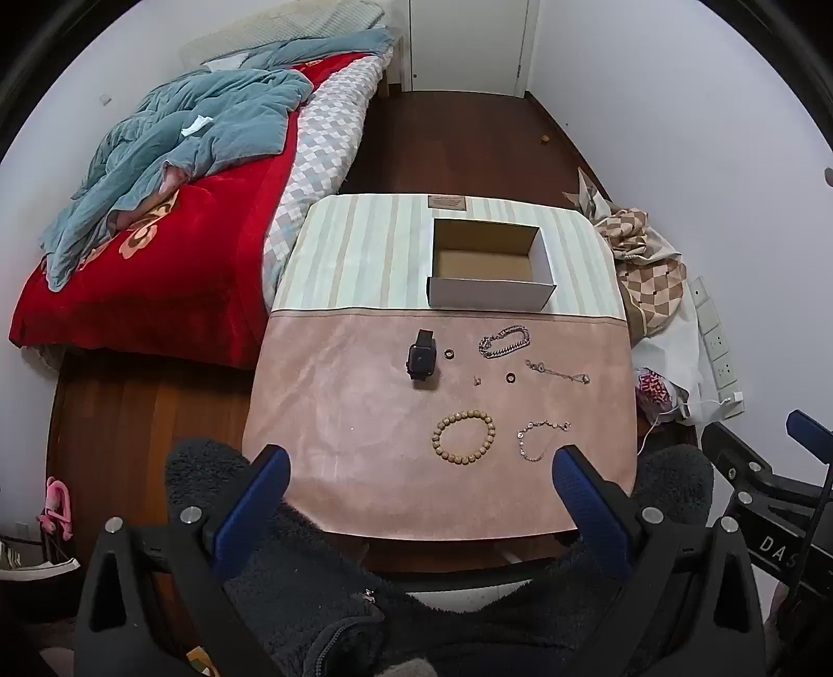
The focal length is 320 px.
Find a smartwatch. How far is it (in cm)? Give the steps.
Location: (420, 363)
Opposite edges: (418, 379), (426, 330)
Apparent size = sqrt((426 - 418)^2 + (379 - 330)^2) = 50 px
Actual size ≈ 6.7 cm
Distance from the camera = focal length * actual size / apparent size = 320 * 6.7 / 50 = 42.9 cm
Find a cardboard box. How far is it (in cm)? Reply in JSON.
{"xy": [487, 264], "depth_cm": 51.2}
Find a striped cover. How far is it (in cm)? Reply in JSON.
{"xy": [363, 250], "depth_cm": 52.8}
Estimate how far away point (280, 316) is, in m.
0.47
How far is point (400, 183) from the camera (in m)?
1.28
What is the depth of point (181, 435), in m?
0.81
